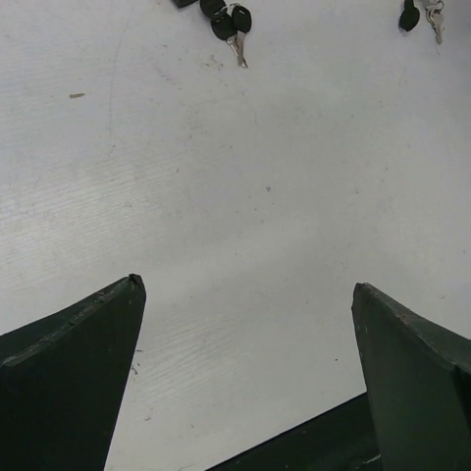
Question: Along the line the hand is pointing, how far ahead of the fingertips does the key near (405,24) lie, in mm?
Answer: 382 mm

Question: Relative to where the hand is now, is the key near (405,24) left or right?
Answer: Right

